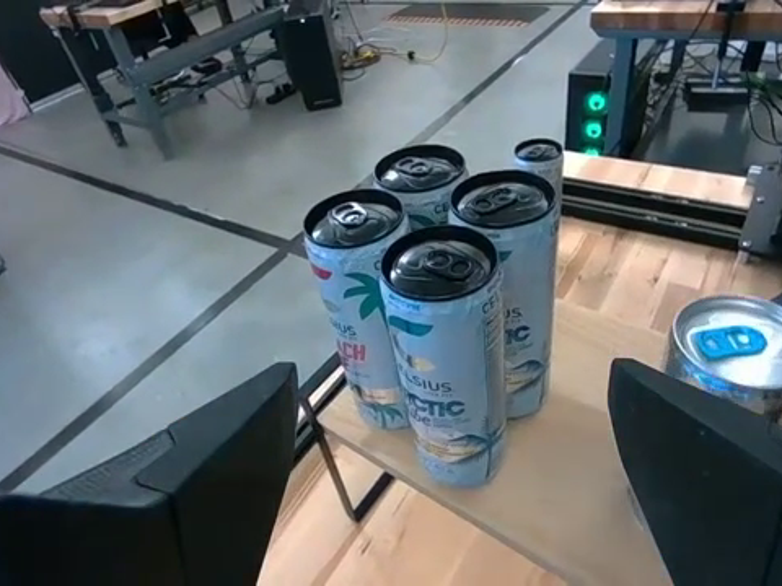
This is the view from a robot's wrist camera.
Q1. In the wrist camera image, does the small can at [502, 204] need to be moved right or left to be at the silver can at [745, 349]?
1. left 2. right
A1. 2

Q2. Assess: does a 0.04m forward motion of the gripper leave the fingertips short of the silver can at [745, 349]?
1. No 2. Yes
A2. 2

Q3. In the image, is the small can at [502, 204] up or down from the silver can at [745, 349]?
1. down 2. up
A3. 2

